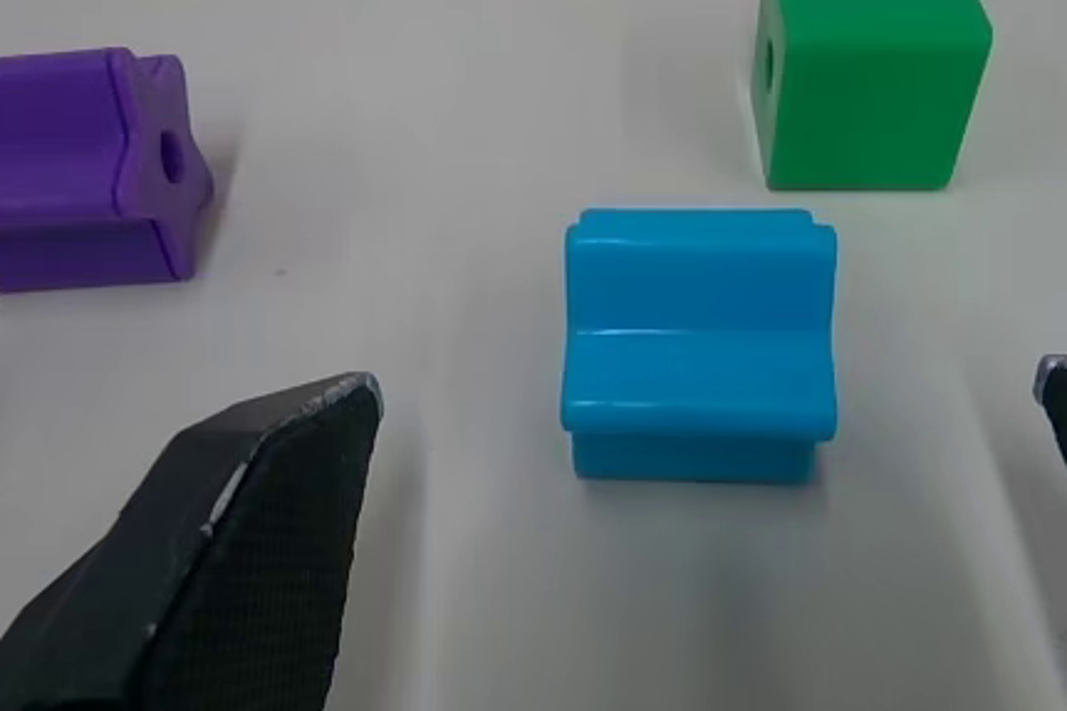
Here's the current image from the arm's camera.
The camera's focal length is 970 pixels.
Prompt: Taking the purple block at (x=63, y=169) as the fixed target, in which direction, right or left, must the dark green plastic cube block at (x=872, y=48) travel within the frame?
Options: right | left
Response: left

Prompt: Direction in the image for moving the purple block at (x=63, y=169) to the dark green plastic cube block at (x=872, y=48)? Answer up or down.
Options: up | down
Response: up

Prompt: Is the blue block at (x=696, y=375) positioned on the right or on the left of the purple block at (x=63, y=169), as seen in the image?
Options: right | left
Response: right

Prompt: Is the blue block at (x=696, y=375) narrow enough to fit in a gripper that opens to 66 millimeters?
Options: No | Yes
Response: Yes

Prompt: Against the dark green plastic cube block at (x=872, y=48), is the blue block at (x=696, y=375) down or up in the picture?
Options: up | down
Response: down

